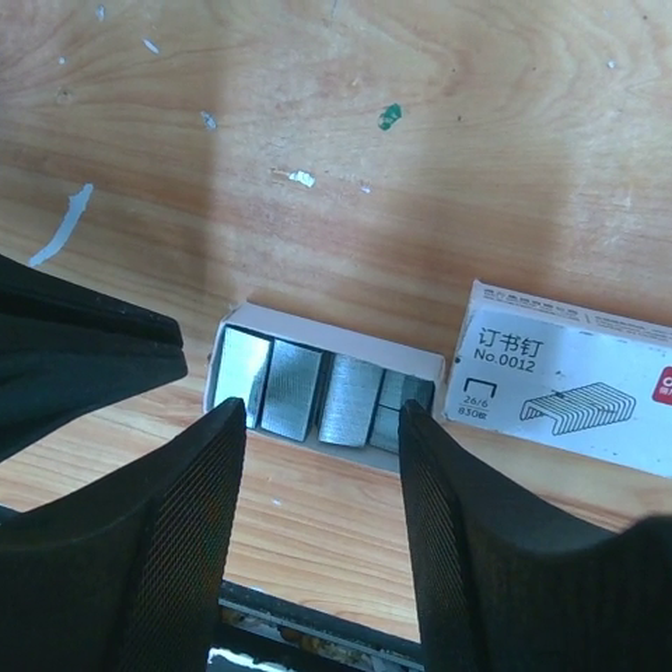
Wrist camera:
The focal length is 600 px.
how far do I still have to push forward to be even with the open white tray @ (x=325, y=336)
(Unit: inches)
approx. 0.6 inches

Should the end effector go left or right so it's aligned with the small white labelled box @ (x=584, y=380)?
right

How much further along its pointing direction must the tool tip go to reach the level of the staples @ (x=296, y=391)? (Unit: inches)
approx. 0.2 inches

